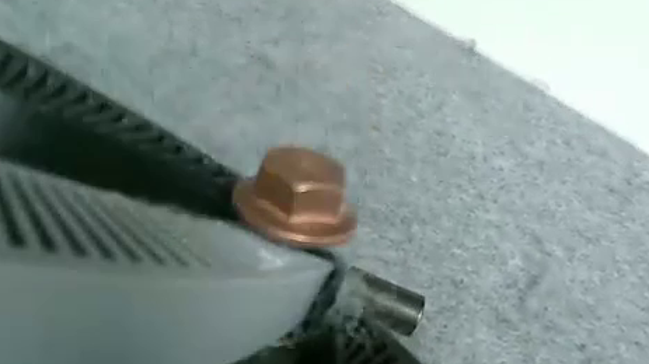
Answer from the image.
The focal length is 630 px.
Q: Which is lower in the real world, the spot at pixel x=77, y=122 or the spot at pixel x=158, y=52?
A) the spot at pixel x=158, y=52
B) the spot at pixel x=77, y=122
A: A) the spot at pixel x=158, y=52
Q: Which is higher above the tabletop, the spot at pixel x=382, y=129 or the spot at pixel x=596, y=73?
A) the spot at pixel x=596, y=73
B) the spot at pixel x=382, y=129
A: A) the spot at pixel x=596, y=73
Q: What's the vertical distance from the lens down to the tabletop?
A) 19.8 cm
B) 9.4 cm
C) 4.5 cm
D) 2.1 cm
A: A) 19.8 cm
